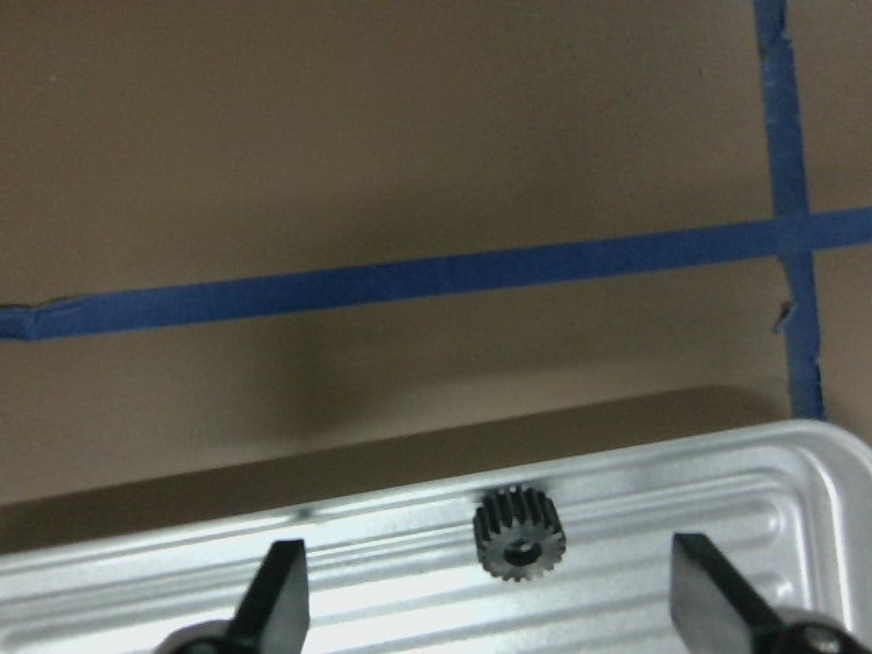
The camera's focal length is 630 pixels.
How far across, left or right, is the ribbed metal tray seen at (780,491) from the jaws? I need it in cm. 8.1 right
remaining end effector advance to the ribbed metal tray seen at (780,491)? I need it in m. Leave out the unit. 0.013
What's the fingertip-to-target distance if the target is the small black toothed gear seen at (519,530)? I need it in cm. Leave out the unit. 1.4
